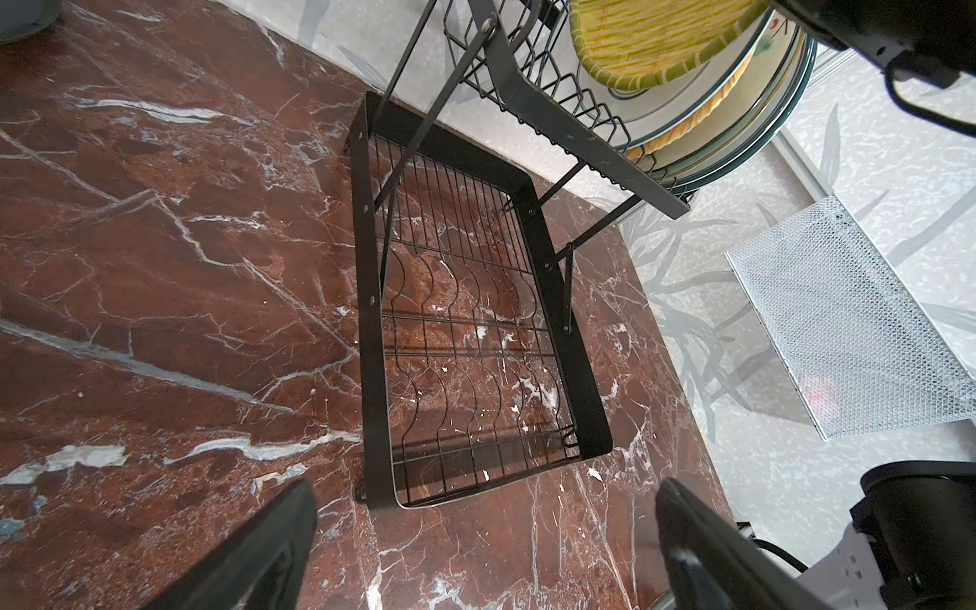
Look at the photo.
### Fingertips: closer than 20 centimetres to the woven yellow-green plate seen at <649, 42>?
No

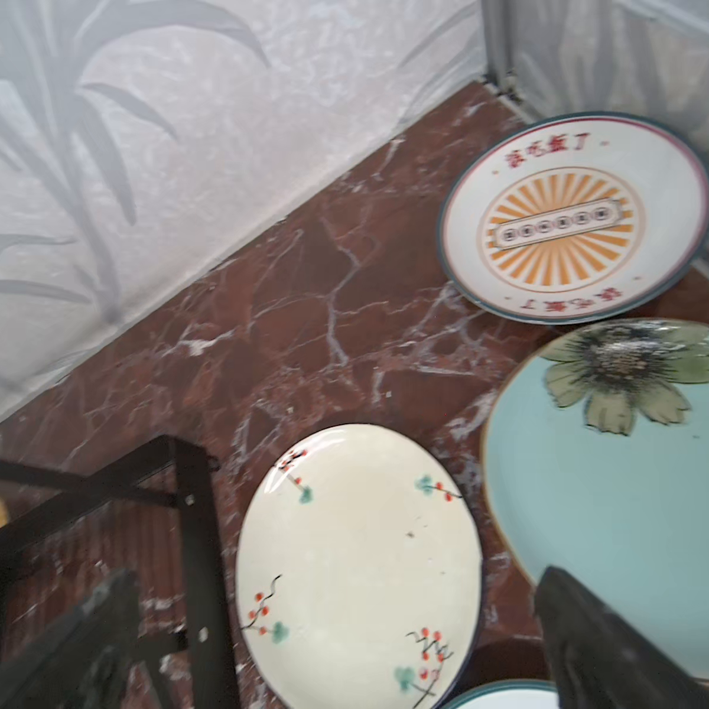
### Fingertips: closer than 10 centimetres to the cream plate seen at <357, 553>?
No

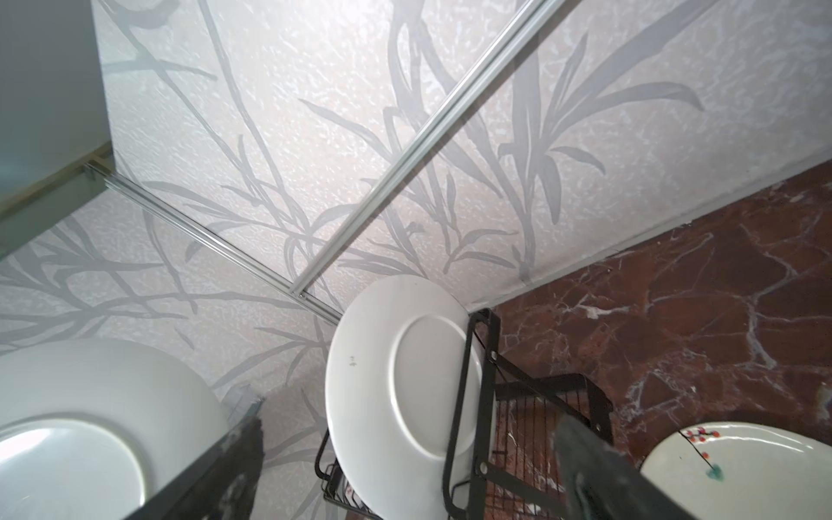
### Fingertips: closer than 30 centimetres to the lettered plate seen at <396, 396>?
Yes

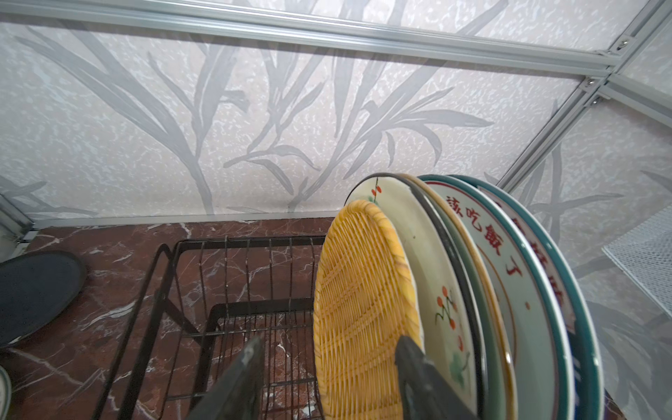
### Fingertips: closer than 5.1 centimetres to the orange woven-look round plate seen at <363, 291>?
No

